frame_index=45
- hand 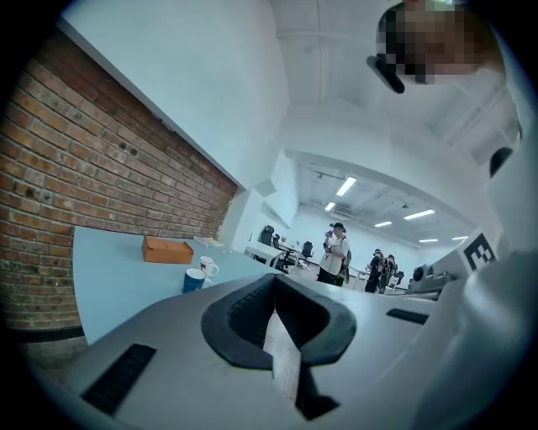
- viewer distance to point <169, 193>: 706 mm
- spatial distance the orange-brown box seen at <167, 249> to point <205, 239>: 634 mm
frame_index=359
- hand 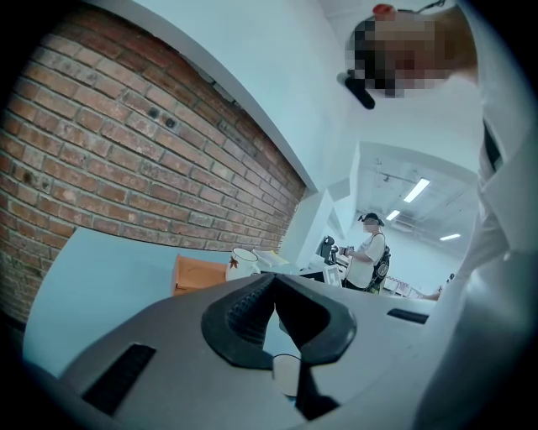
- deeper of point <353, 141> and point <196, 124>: point <353, 141>
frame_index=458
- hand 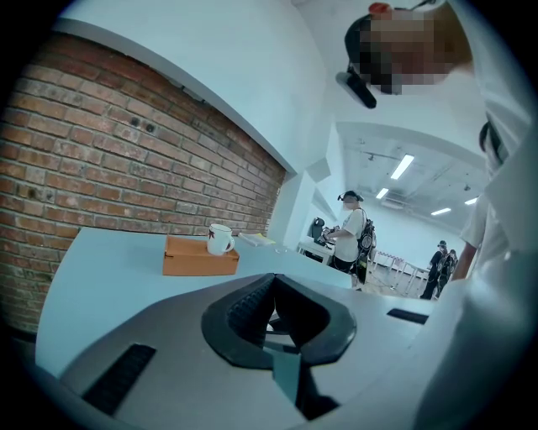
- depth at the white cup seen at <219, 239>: 377 mm
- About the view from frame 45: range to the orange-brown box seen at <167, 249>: 475 mm
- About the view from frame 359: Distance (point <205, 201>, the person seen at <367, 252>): 1417 mm
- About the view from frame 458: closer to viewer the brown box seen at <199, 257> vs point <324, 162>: the brown box seen at <199, 257>
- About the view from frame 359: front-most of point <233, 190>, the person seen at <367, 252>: point <233, 190>
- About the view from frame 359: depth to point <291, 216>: 1087 mm
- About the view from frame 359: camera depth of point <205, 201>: 509 mm
